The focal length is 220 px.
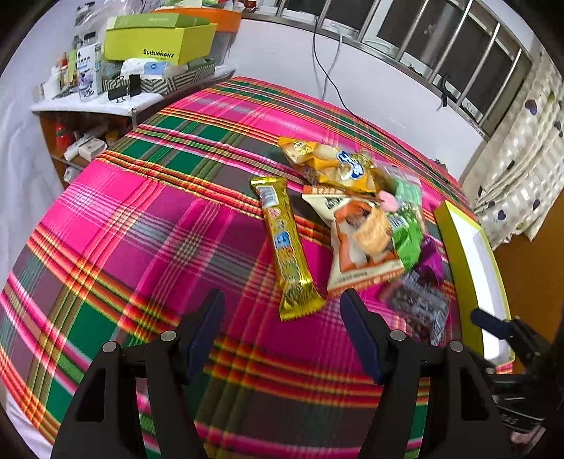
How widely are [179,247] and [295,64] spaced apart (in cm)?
72.1

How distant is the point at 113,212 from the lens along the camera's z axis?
0.158 metres

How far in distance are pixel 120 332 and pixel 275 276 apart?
0.129m

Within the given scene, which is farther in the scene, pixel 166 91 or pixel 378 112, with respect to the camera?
pixel 378 112

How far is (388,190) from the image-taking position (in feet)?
0.786

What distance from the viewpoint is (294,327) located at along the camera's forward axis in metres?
0.151

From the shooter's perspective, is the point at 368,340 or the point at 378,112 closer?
the point at 368,340

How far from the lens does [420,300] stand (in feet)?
0.569

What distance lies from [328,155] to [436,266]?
170 mm

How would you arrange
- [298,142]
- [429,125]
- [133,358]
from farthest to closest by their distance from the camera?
[429,125] > [298,142] > [133,358]

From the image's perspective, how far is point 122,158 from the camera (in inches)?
7.74

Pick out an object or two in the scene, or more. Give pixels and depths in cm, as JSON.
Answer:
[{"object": "orange-and-white cracker bag", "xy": [363, 240], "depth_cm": 15.9}, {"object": "blue logo", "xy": [355, 169], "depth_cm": 21.3}, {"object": "long gold foil bar", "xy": [287, 247], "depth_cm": 16.3}]

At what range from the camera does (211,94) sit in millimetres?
354

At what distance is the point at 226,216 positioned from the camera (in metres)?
0.190

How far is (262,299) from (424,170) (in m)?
0.519

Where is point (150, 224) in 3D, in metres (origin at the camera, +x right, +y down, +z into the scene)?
(-0.113, -0.011, 0.164)

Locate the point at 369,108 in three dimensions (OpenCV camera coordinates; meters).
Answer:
(0.311, -0.445, 0.612)

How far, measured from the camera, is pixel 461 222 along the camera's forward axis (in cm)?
31.0
